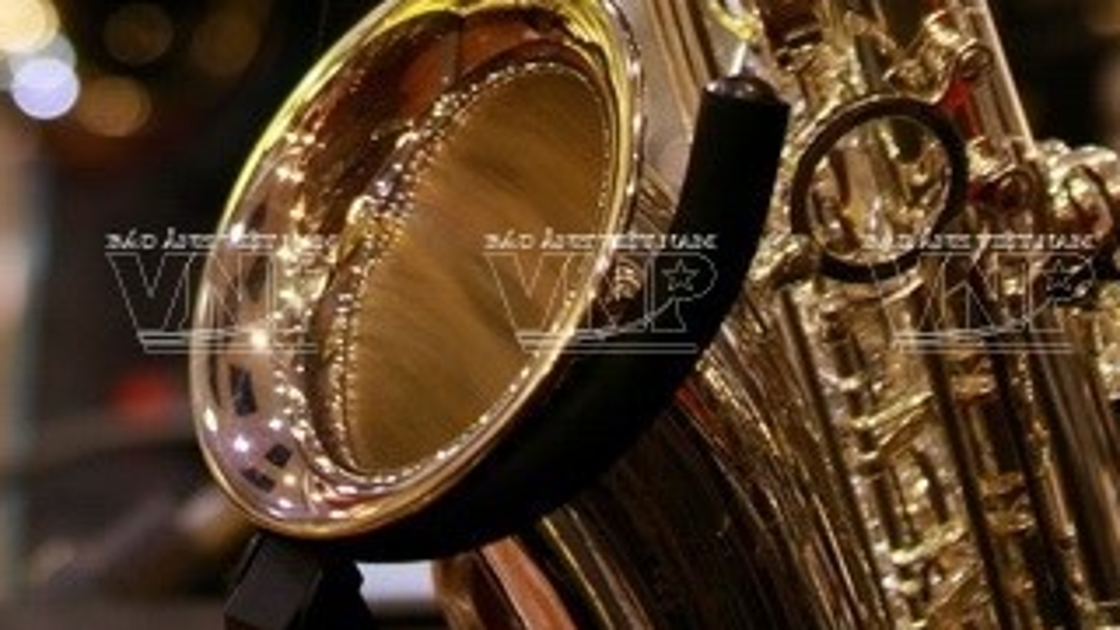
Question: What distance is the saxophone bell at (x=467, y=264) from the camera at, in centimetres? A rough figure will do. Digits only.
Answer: 126

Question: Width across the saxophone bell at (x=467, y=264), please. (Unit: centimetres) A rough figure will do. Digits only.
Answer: 12

